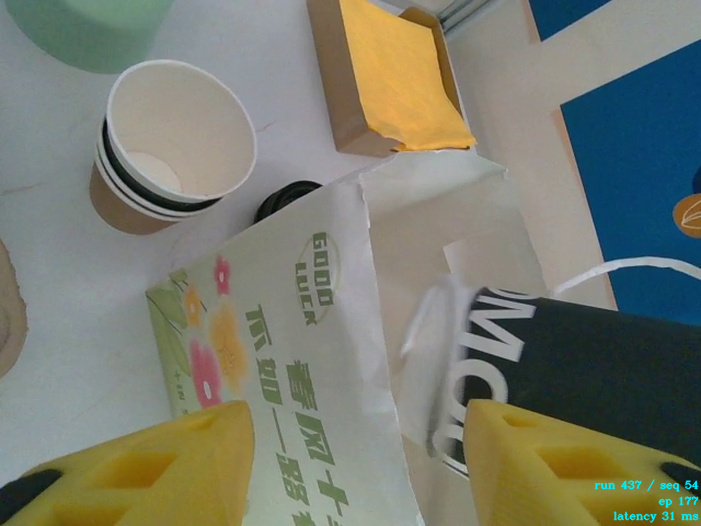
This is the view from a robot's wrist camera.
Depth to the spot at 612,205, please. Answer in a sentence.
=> Measured from the camera, the spot at 612,205 is 67.0 centimetres away.
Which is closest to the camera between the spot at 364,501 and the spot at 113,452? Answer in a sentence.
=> Checking the spot at 364,501 against the spot at 113,452, the one with less depth is the spot at 113,452.
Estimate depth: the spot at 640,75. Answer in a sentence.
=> The distance from the camera to the spot at 640,75 is 62.3 centimetres.
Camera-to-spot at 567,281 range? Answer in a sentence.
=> From the lens, the spot at 567,281 is about 71.6 centimetres away.
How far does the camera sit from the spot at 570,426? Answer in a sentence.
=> From where the picture was taken, the spot at 570,426 is about 7.6 centimetres away.
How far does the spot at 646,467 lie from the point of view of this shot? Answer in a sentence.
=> The estimated depth of the spot at 646,467 from the camera is 6.3 centimetres.
